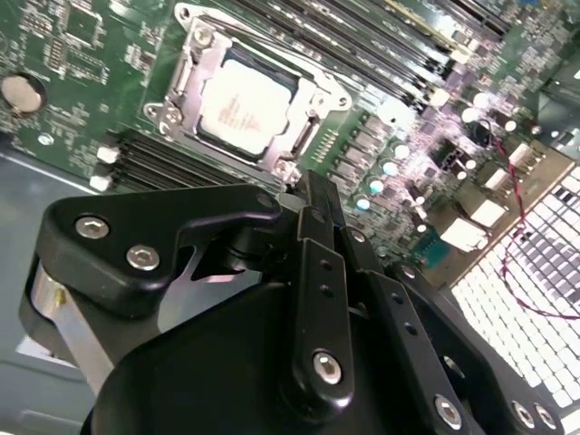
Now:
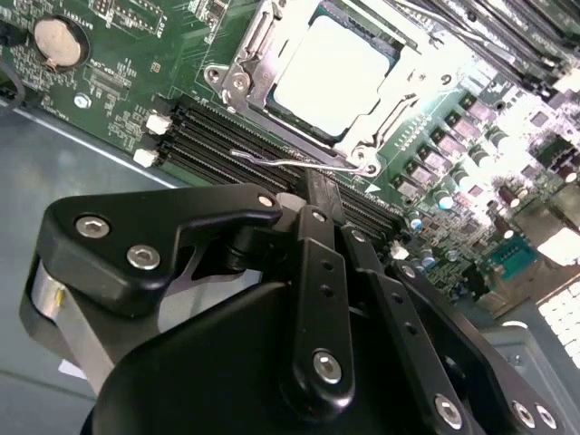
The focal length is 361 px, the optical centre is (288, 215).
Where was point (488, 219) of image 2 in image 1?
[406, 216]
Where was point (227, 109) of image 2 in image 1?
[166, 138]
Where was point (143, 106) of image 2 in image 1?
[97, 140]
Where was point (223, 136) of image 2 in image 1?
[165, 160]
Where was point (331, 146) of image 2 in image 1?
[255, 162]
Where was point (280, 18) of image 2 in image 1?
[198, 63]
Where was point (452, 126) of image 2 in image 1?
[355, 139]
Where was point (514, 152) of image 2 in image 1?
[414, 157]
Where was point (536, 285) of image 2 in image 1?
[450, 271]
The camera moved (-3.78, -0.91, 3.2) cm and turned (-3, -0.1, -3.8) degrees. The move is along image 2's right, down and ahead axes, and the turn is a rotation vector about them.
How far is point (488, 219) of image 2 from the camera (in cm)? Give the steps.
In image 1: (406, 216)
Lens distortion: small
With the camera's turn undone = (406, 216) rotated by (3, 0.1, 3.8) degrees = (407, 205)
Disparity in x = 407 - 488 = -81 px
Pixels from centre = 407 - 288 = 119 px
Depth = (focal length * move right - pixels from centre * move ahead) / disparity = (361 * (-3.78) - 119 * 3.2) / (-81) = (-1364.58 - 380.8) / (-81) = -1745.38 / (-81) = 21.5 cm
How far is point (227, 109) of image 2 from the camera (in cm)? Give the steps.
In image 1: (166, 138)
Lens distortion: small
With the camera's turn undone = (166, 138) rotated by (3, 0.1, 3.8) degrees = (171, 110)
Disparity in x = 171 - 227 = -56 px
Pixels from centre = 171 - 288 = -117 px
Depth = (focal length * move right - pixels from centre * move ahead) / disparity = (361 * (-3.78) - (-117) * 3.2) / (-56) = (-1364.58 - (-374.4)) / (-56) = -990.18 / (-56) = 17.7 cm
